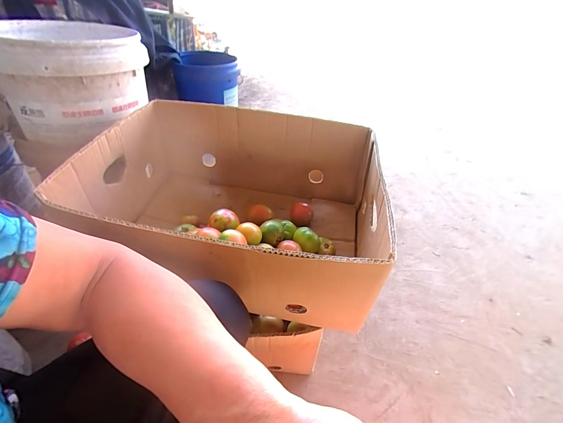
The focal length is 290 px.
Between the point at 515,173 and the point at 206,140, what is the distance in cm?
135.7

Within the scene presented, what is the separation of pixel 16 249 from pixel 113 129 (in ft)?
1.263

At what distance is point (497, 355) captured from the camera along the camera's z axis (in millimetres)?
680

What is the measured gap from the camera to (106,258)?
262 millimetres

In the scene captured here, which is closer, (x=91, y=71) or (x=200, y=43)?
(x=91, y=71)

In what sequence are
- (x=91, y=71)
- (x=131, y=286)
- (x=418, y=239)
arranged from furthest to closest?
(x=418, y=239), (x=91, y=71), (x=131, y=286)

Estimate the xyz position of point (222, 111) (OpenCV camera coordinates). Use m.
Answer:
(-0.129, -0.220, 0.627)

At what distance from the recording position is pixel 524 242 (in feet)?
3.226

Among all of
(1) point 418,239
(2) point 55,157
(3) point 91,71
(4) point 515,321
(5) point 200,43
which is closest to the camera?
(3) point 91,71

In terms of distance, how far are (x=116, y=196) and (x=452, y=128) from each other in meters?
1.542

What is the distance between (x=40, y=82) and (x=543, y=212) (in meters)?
1.613

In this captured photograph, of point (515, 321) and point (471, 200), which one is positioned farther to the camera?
point (471, 200)

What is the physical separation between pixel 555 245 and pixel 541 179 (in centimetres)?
42.6

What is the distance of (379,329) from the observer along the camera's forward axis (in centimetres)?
72.4

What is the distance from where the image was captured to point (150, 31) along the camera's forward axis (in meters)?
1.081

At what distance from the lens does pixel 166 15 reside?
156.0 cm

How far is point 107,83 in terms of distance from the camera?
0.582 metres

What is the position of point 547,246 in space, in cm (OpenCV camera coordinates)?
(91.3, 11.9, 97.7)

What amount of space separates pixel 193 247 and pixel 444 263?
834mm

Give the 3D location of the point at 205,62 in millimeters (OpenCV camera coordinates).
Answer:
(-324, -637, 1218)

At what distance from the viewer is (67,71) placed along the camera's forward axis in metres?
0.523

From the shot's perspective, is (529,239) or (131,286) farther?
(529,239)

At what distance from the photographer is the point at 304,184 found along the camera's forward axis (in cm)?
70.6
